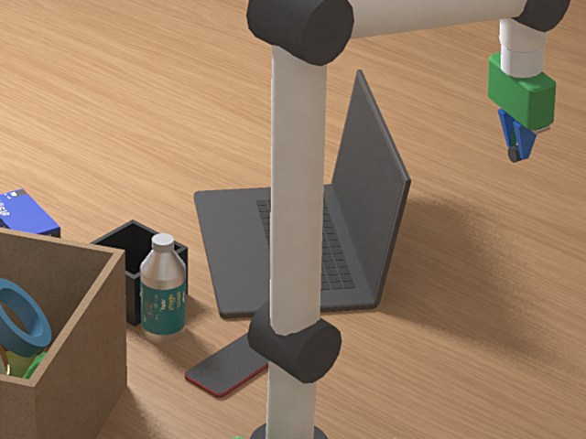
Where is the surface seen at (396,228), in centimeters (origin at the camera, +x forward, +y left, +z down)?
(227.5, -14.7, 1.2)

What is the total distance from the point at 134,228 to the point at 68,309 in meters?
0.283

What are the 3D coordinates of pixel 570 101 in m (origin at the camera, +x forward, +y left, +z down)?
(2.937, -0.514, -0.217)

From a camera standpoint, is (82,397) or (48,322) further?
(48,322)

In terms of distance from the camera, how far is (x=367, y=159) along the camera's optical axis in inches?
95.56

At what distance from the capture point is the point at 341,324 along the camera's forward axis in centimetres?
231.2

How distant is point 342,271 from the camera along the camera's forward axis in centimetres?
240.7

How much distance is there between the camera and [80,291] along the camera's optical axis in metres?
2.096

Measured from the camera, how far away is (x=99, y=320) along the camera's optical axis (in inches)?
78.81

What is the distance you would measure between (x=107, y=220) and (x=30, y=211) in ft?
0.509

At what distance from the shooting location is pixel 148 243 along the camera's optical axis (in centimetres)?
236.3

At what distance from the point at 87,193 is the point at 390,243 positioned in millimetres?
571

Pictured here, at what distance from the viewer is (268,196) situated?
8.484 feet

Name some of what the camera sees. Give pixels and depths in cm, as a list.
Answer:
- laptop (347, 222): 251.4 cm
- phone (227, 369): 219.7 cm

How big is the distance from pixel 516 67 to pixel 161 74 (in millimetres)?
1082

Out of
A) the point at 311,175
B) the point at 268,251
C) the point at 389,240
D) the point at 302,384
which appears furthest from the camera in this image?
the point at 268,251

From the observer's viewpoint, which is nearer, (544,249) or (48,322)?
(48,322)

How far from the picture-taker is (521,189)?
2.659 metres
